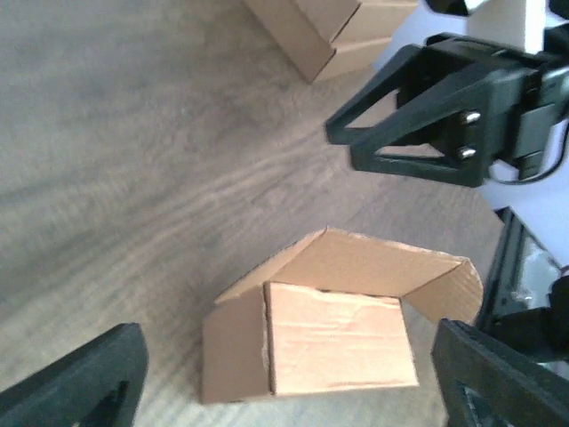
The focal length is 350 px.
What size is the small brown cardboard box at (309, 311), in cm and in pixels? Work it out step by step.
Real span ≈ 19.2 cm
Edges: (204, 321), (481, 297)
Span in the image = √((481 − 204)² + (321 − 297)²) = 278 px
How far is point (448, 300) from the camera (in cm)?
22.7
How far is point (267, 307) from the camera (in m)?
0.192
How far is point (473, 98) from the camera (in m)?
0.171
